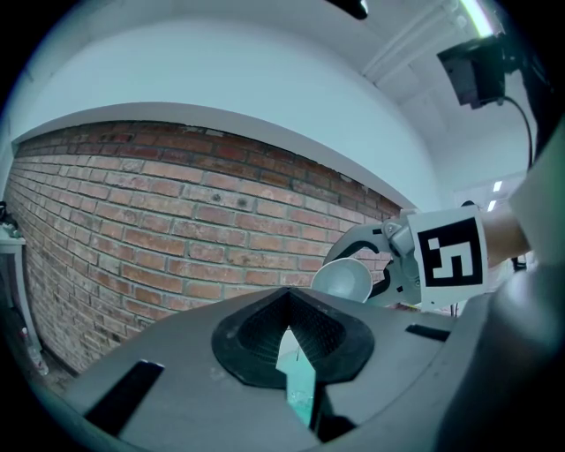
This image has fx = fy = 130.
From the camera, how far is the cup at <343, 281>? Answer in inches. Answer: 6.5 inches.
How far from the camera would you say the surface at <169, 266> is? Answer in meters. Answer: 0.307 meters.
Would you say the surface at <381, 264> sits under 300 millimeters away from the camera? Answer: No.
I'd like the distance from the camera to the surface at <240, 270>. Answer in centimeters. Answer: 38.3 centimeters.
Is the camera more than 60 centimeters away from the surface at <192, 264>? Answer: No.
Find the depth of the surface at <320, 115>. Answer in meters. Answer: 0.403 meters.
